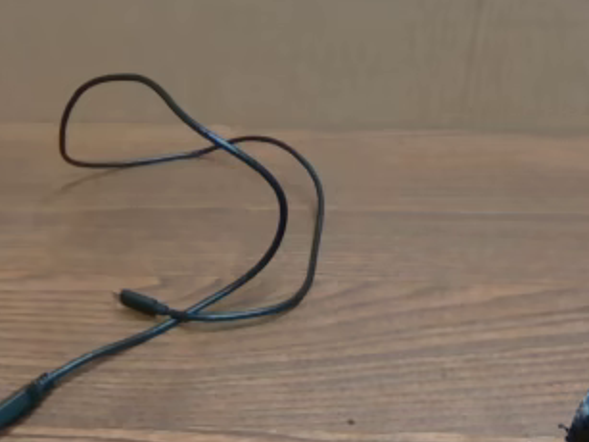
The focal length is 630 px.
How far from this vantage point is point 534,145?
1.947ft

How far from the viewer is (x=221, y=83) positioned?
1.978ft

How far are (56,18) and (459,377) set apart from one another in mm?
478

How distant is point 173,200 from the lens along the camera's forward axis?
489 mm

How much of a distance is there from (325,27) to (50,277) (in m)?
0.334

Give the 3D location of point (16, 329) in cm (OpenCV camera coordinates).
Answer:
(-16.2, 6.3, 35.9)

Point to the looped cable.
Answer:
[281,227]

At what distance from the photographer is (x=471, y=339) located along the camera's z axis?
1.187 feet

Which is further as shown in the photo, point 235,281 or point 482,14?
point 482,14

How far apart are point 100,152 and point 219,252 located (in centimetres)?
20.0

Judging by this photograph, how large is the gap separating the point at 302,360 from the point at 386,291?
3.27 inches

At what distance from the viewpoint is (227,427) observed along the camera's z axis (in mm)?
303

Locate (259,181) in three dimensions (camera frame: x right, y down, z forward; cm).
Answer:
(-2.9, -3.3, 52.1)

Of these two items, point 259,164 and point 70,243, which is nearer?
point 70,243

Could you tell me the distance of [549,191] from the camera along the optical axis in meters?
0.515

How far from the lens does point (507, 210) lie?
489mm

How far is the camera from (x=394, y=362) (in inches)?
13.57

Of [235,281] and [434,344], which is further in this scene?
[235,281]
